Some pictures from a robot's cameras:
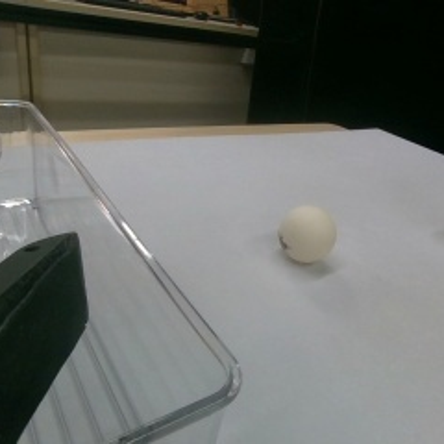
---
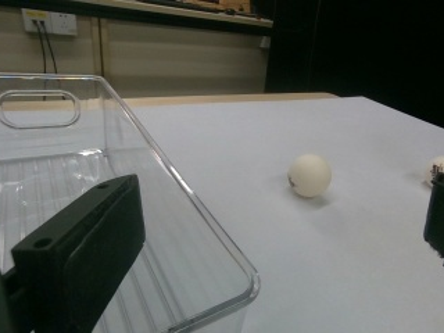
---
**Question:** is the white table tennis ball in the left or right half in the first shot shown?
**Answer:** Right

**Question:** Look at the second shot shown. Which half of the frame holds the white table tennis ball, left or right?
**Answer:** Right

